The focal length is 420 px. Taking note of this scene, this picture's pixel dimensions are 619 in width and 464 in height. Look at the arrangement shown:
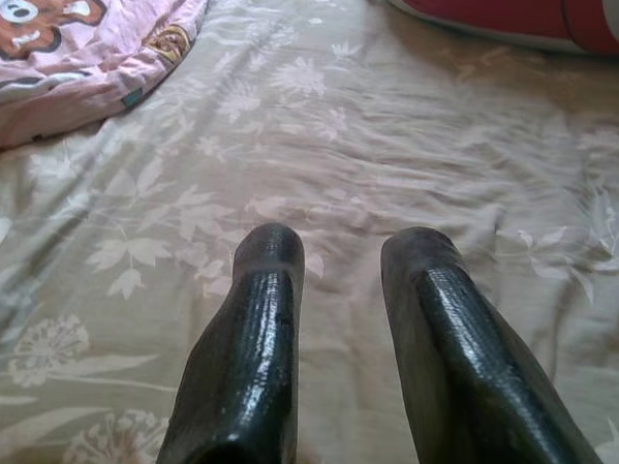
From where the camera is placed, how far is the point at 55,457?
1.000 feet

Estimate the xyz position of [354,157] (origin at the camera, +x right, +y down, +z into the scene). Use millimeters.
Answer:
(55, -91, 504)

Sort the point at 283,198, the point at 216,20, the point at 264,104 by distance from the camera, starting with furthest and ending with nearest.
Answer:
the point at 216,20
the point at 264,104
the point at 283,198

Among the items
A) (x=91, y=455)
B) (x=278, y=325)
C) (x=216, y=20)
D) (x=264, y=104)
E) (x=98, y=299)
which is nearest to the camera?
(x=278, y=325)

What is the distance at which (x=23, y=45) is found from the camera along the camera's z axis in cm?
55.7

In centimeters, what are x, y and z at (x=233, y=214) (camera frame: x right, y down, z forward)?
(-8.1, -1.8, 43.7)

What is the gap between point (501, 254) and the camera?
1.407 ft

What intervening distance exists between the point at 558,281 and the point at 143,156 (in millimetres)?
466

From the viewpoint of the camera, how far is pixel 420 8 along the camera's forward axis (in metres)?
0.673

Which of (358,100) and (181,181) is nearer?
(181,181)

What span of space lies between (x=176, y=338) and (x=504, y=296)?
12.22 inches

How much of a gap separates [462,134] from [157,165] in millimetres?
387

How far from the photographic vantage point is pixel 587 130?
566 mm

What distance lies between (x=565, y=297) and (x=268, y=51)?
0.516 metres

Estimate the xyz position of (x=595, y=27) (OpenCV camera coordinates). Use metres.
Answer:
(0.418, -0.299, 0.591)

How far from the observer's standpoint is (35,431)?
31.0 centimetres

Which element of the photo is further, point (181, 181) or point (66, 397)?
point (181, 181)

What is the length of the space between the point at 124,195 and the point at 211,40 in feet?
1.053

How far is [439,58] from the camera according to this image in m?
0.649

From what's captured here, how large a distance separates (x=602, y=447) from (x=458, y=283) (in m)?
0.367

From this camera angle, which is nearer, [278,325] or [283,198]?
[278,325]

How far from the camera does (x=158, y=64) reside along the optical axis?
1.815 ft

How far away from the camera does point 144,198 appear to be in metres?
0.438
